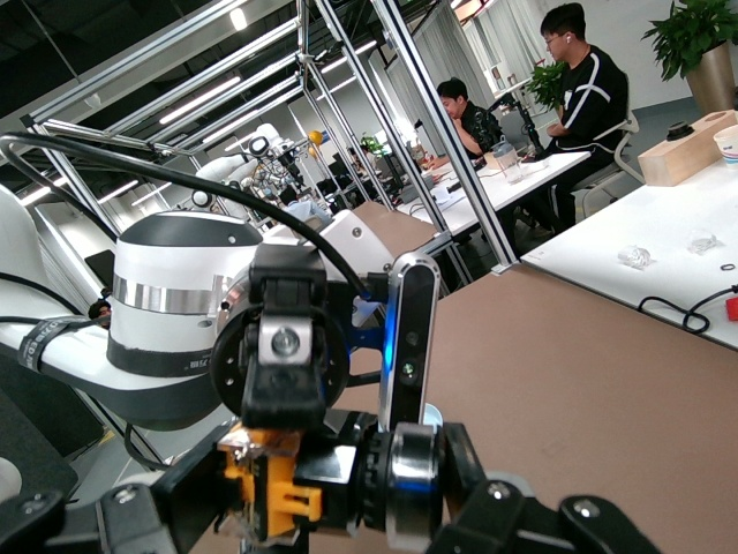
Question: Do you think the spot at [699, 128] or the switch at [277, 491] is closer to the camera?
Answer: switch at [277, 491]

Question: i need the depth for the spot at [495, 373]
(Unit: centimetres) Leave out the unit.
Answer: 85.7

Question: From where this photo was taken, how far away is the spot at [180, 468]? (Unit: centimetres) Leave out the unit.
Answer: 11.9

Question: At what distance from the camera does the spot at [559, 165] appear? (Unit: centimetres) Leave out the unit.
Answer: 206.8

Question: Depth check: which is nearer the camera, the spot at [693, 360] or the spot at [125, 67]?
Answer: spot at [693, 360]

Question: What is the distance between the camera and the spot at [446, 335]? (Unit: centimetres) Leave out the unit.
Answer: 109.4

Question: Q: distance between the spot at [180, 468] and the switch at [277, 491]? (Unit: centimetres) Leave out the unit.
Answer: 2.7

